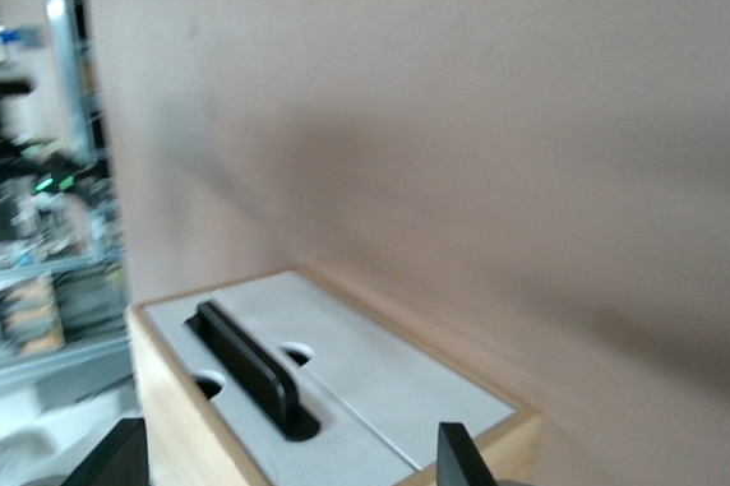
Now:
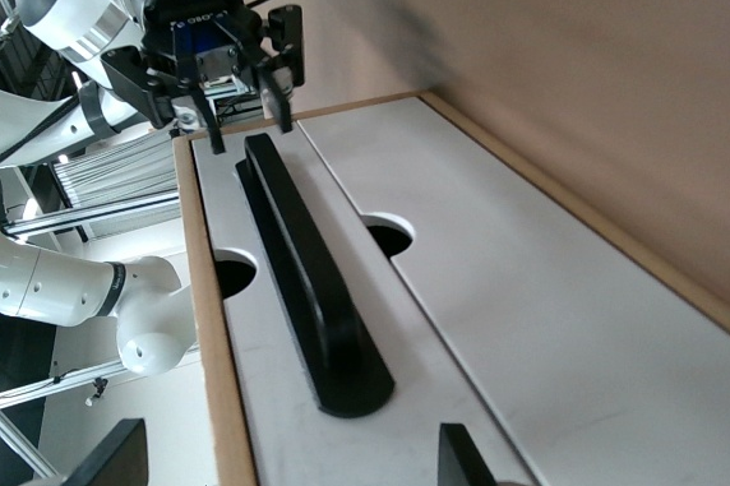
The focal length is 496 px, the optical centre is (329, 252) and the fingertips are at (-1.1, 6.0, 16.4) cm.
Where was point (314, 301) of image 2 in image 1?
[277, 384]
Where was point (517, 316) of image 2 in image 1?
[374, 386]
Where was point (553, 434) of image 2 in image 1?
[399, 431]
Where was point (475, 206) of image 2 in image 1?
[343, 333]
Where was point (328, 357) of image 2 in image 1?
[286, 415]
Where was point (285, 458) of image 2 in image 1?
[274, 463]
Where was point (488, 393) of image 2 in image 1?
[367, 420]
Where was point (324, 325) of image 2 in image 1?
[285, 396]
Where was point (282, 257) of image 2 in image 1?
[245, 367]
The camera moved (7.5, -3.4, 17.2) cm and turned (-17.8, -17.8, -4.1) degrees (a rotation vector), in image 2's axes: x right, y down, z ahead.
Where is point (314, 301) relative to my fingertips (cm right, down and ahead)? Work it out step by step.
In image 1: (277, 384)
Lens distortion: small
With the camera's turn undone = (277, 384) rotated by (17.8, 17.8, 4.1) degrees = (429, 228)
Disparity in x = 429 - 314 = 115 px
Pixels from centre = 429 - 329 = 100 px
Depth = (focal length · move right - pixels from centre · move ahead) / disparity = (496 · 7.5 - 100 · 17.2) / 115 = (3720 - 1720) / 115 = 2000 / 115 = 17.4 cm
Right of the camera = (x - centre x) · depth / focal length = (314 - 329) · 17.4 / 496 = -0.5 cm
Down from the camera = (y - centre y) · depth / focal length = (301 - 252) · 17.4 / 496 = 1.7 cm
From the fingertips = (right, down, depth) - fingertips = (-0.5, 1.7, 17.4) - (-1.1, 6.0, 16.4) = (0.6, -4.3, 1.0) cm
Between the fingers? no
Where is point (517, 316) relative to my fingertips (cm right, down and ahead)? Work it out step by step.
In image 1: (374, 386)
Lens distortion: small
With the camera's turn undone = (374, 386) rotated by (17.8, 17.8, 4.1) degrees = (531, 240)
Disparity in y = 240 - 316 = -76 px
Pixels from centre = 240 - 252 = -12 px
Depth = (focal length · move down - pixels from centre · move ahead) / disparity = (496 · (-3.4) - (-12) · 17.2) / (-76) = (-1686.4 - (-206.4)) / (-76) = -1480 / (-76) = 19.5 cm
Right of the camera = (x - centre x) · depth / focal length = (517 - 329) · 19.5 / 496 = 7.4 cm
Down from the camera = (y - centre y) · depth / focal length = (316 - 252) · 19.5 / 496 = 2.5 cm
From the fingertips = (right, down, depth) - fingertips = (7.4, 2.5, 19.5) - (-1.1, 6.0, 16.4) = (8.5, -3.5, 3.1) cm
Between the fingers? no
